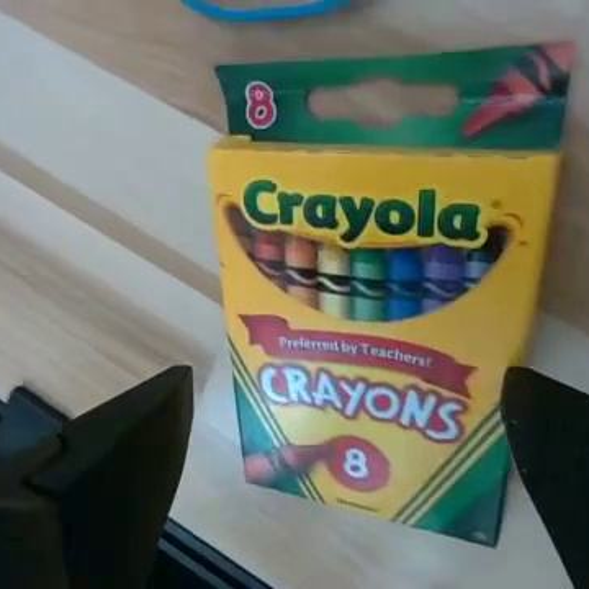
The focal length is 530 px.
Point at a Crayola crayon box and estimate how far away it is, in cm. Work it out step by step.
Pixel: (383, 218)
Endpoints: (220, 256), (537, 295)
Size in the image = sqrt((537 - 220)^2 + (295 - 256)^2) = 319 px
Real size ≈ 7.0 cm
Distance from the camera = focal length * real size / size in the image = 530 * 7.0 / 319 = 11.6 cm
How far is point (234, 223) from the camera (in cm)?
12.1
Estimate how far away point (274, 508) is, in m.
0.173
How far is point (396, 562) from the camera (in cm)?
16.2
